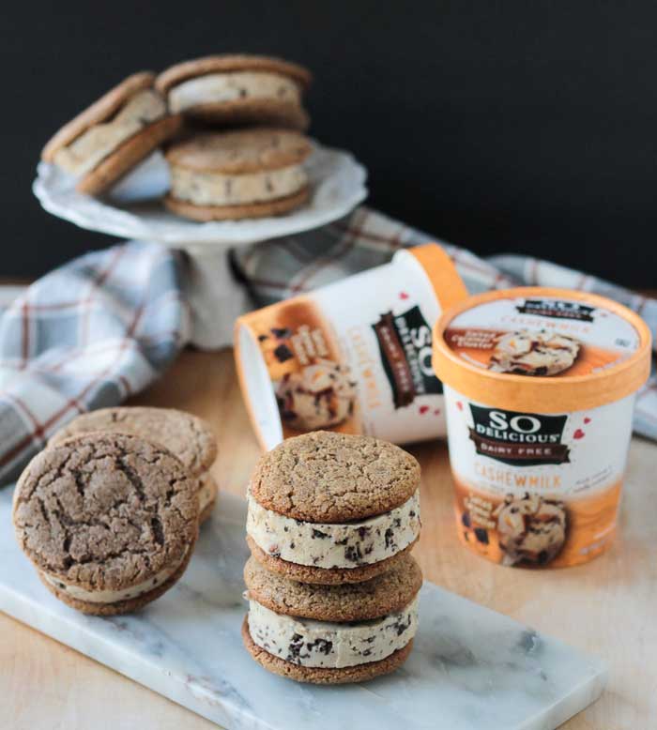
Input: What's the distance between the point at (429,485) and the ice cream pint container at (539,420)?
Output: They're about 12.5 centimetres apart.
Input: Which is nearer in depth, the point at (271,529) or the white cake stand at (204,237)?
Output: The point at (271,529) is closer.
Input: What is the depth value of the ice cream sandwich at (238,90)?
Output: It's 95.8 centimetres away.
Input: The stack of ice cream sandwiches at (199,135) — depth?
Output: I'd estimate 97.7 centimetres.
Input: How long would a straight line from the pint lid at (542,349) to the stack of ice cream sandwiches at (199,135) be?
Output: I'd say 28.5 centimetres.
